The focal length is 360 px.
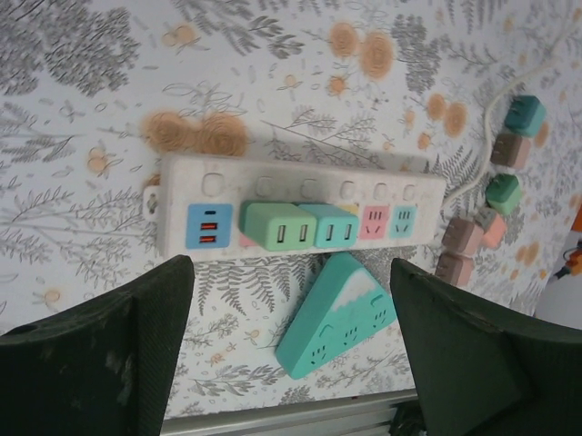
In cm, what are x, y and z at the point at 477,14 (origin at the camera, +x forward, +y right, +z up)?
(38.9, 21.0, 22.6)

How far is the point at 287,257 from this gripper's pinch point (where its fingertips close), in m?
0.197

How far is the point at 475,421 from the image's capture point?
79 mm

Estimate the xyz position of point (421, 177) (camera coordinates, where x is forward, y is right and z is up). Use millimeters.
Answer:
(370, 139, 43)

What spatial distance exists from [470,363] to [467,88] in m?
0.419

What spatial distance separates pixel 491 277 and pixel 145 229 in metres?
0.543

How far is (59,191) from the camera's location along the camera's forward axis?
0.232 meters

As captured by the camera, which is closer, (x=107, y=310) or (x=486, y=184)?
(x=107, y=310)

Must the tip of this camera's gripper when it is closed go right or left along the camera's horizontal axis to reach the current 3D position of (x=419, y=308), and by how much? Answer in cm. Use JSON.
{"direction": "right", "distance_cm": 4.1}

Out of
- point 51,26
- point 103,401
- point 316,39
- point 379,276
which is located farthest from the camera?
point 379,276

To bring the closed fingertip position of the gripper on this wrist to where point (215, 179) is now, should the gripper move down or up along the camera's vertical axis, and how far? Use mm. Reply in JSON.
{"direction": "up", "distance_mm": 47}

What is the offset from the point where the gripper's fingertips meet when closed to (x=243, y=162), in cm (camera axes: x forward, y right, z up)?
(11.1, -3.4, 6.0)

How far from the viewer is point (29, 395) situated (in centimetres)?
6.0

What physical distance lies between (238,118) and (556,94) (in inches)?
20.18

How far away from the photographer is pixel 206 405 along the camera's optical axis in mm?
345

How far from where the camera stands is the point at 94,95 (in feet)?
0.745

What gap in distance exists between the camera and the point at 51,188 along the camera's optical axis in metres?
0.229

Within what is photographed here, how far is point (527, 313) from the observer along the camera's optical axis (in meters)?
0.698

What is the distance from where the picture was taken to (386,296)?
0.378 m

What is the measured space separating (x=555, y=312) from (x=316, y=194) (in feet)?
2.396

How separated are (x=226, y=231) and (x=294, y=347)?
15.1 cm

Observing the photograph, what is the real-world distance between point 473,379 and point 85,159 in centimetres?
24.6

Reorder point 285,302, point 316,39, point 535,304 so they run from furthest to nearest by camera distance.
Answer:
1. point 535,304
2. point 285,302
3. point 316,39

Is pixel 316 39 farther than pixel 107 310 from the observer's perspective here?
Yes

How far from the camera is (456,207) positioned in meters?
0.470

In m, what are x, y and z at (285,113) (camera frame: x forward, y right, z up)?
(0.301, -0.002, 0.089)
